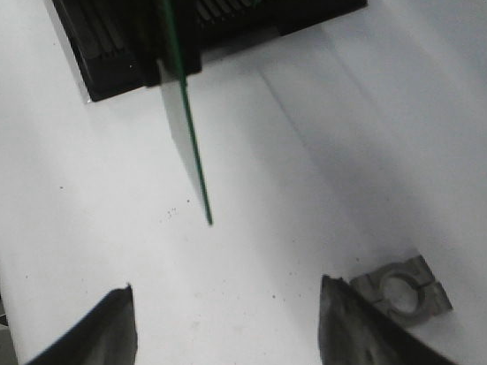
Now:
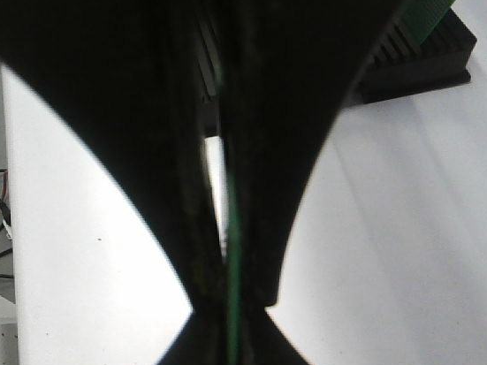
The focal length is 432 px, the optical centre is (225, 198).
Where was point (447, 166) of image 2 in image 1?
[359, 76]
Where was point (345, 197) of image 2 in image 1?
[277, 116]
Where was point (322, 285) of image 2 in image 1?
[269, 191]
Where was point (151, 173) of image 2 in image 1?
moved
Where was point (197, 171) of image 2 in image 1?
moved
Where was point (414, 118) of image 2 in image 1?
[326, 42]
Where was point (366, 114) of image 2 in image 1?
[284, 45]
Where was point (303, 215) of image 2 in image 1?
[243, 137]
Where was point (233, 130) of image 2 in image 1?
moved
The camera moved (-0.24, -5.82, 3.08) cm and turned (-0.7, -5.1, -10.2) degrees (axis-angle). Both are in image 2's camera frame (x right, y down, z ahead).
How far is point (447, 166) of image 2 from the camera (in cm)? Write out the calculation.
Same point in image 1: (359, 76)
Lens distortion: small
With the camera's turn undone = (359, 76) rotated by (0.7, 5.1, 10.2) degrees = (424, 96)
Parallax in y = 96 - 166 = -70 px
Pixels from centre = 96 - 198 = -102 px
Depth = (focal length × move down - pixels from centre × move ahead) / parallax = (432 × (-5.82) - (-102) × 3.08) / (-70) = (-2514.24 - (-314.16)) / (-70) = -2200.08 / (-70) = 31.4 cm
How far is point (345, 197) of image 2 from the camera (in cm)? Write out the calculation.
Same point in image 1: (277, 116)
Lens distortion: small
With the camera's turn undone = (277, 116) rotated by (0.7, 5.1, 10.2) degrees = (331, 123)
Parallax in y = 123 - 197 = -74 px
Pixels from centre = 123 - 198 = -75 px
Depth = (focal length × move down - pixels from centre × move ahead) / parallax = (432 × (-5.82) - (-75) × 3.08) / (-74) = (-2514.24 - (-231)) / (-74) = -2283.24 / (-74) = 30.9 cm
